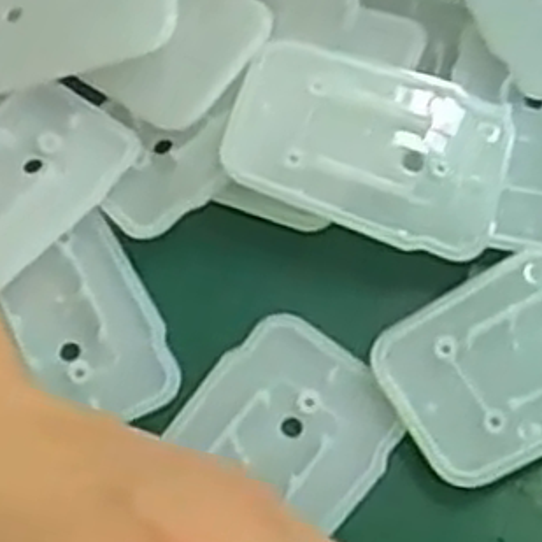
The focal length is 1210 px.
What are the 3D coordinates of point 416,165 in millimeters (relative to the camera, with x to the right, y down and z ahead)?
(36, -26, 300)

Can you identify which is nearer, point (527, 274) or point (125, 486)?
point (125, 486)

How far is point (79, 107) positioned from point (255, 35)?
0.05 metres

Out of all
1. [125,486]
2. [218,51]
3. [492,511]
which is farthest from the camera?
[218,51]

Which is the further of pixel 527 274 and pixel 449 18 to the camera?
pixel 449 18

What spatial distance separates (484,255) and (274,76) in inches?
2.69

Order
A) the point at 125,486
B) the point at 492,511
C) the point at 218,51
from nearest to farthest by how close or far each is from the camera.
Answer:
the point at 125,486, the point at 492,511, the point at 218,51

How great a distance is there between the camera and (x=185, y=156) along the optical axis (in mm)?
305

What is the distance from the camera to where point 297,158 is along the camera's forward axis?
0.30 m

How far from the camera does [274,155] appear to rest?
11.63 inches

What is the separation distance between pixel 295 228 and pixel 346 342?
31 millimetres

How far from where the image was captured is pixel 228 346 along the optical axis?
29.2 cm

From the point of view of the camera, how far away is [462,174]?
0.30m

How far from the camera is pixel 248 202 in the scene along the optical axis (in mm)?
300

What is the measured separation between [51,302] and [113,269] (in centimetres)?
1.7

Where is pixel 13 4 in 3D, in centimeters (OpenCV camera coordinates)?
(-7.0, -7.2, 32.4)

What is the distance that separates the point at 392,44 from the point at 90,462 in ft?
0.49

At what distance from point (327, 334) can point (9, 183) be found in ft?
0.29

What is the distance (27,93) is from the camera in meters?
0.32

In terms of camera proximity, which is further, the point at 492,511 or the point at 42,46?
the point at 42,46

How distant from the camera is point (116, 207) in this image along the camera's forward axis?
0.30 metres

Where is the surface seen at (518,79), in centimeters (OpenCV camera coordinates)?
(6.4, -5.0, 31.4)

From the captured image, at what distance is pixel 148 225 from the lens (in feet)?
0.98
